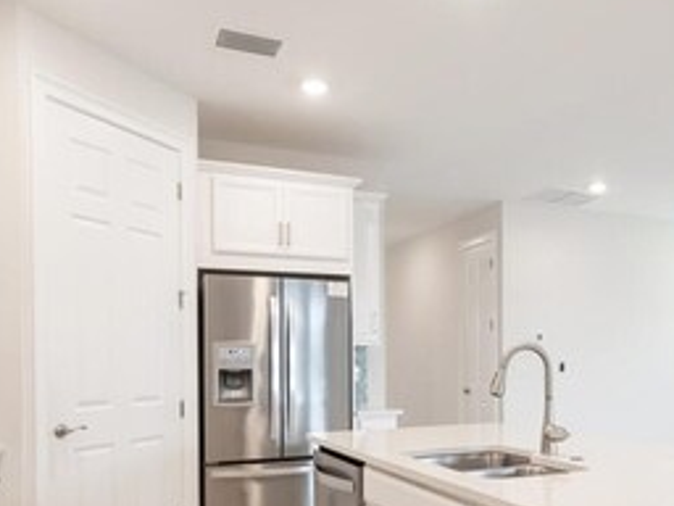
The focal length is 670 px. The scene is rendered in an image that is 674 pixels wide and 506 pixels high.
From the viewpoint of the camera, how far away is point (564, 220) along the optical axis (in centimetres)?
660

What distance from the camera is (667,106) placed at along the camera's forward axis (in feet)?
13.2

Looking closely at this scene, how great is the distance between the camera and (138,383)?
11.9ft

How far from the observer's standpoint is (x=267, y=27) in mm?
3419

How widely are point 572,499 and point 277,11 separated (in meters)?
2.56

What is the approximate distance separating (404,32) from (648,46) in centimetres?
121

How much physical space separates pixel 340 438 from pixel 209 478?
149 cm

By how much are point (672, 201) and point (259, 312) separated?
429 cm

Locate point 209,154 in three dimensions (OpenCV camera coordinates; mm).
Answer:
(-816, -630, 5077)

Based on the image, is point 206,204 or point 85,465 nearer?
point 85,465

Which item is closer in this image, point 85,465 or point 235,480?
point 85,465

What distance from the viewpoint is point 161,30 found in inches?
138

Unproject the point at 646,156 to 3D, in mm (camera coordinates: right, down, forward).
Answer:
(2385, -724, 4968)

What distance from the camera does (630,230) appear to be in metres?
6.82

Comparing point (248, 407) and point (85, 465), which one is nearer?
point (85, 465)

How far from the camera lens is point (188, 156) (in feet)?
13.5

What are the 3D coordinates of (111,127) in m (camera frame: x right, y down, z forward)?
(-1.05, -0.57, 3.71)

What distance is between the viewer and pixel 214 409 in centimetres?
399

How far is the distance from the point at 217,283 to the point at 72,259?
89 centimetres

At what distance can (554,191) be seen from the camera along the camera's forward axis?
602 cm

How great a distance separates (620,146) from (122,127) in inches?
129
